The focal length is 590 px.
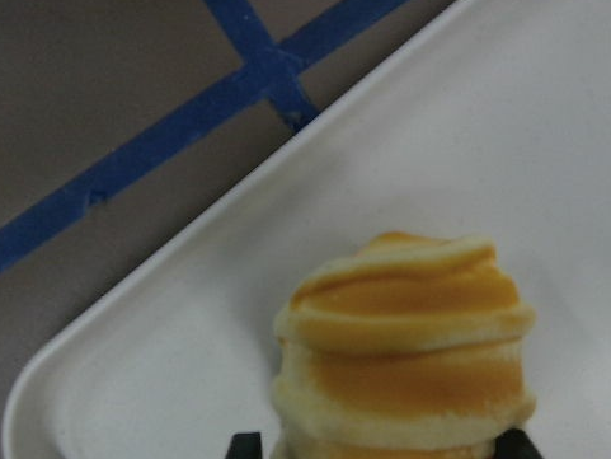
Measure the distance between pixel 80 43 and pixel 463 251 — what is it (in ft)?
0.373

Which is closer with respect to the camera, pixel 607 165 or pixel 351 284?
pixel 351 284

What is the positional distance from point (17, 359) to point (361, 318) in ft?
0.336

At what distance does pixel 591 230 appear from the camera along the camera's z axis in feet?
0.544

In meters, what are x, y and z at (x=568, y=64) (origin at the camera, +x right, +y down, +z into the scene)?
(0.073, -0.046, 0.162)

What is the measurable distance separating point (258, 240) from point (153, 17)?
0.066m

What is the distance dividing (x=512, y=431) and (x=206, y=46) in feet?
0.418

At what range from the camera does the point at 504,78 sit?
162 mm

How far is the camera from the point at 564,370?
0.169 meters

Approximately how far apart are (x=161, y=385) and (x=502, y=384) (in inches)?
3.66

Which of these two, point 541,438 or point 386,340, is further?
point 541,438

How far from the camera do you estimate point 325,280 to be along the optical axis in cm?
13.6

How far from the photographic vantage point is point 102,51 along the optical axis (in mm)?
162

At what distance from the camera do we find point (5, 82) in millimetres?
162

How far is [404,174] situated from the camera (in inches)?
6.46

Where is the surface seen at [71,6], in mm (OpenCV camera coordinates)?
(-62, -59, 161)

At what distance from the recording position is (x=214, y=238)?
0.531 feet

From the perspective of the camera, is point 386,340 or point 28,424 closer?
point 386,340

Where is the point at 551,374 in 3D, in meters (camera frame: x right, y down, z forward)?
(0.072, 0.042, 0.169)

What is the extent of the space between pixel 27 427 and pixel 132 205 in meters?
0.066

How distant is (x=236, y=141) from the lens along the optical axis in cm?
16.4
